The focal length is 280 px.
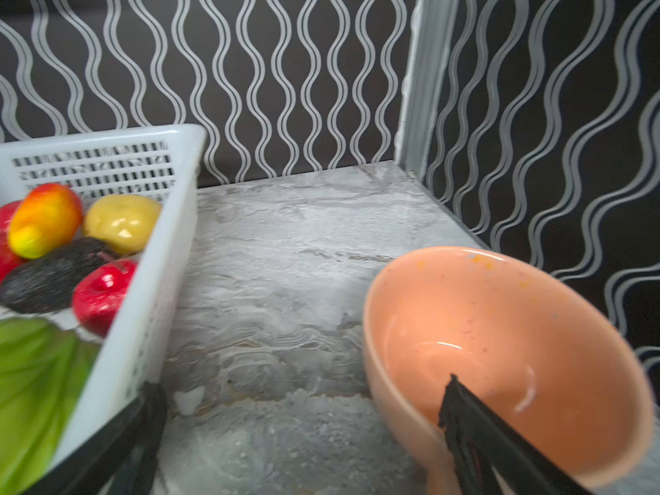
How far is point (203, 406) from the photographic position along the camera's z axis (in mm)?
185

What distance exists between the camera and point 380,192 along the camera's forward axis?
1.310 ft

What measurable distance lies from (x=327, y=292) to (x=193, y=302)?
0.412 feet

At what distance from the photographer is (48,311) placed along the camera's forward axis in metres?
0.216

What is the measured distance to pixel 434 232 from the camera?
13.04 inches

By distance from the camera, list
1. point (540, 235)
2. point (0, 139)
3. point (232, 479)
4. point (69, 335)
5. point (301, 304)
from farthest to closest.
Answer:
1. point (0, 139)
2. point (540, 235)
3. point (301, 304)
4. point (232, 479)
5. point (69, 335)

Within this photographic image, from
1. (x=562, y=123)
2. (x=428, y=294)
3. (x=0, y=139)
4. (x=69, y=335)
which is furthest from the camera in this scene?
(x=0, y=139)

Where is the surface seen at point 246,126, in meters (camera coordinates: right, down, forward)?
(-0.134, -0.179, 0.422)

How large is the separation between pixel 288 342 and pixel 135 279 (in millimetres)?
127

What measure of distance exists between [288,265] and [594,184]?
280mm

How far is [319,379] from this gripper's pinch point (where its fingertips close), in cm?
11.5

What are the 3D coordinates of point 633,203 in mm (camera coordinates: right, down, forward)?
(232, -32, 236)

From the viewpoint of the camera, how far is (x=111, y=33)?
1.045ft

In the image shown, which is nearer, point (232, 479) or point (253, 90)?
point (232, 479)

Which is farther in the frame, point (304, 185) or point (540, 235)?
point (304, 185)

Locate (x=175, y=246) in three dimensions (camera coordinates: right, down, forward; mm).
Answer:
(-97, -1, 164)

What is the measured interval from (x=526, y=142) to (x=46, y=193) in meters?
0.482

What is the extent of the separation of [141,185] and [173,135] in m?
0.070

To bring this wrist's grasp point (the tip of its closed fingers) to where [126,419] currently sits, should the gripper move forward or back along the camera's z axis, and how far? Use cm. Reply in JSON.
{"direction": "back", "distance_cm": 2.5}

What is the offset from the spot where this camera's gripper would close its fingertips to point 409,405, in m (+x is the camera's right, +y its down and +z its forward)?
(0.041, 0.012, 0.022)

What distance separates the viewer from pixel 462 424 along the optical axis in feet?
0.296

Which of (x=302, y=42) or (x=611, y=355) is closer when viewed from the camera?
(x=611, y=355)

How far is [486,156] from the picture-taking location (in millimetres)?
370

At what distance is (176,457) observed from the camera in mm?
164

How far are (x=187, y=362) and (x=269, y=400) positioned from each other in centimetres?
7.2

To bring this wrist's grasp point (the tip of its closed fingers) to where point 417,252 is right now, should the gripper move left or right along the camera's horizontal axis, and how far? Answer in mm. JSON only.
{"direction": "right", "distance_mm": 65}

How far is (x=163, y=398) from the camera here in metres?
0.094
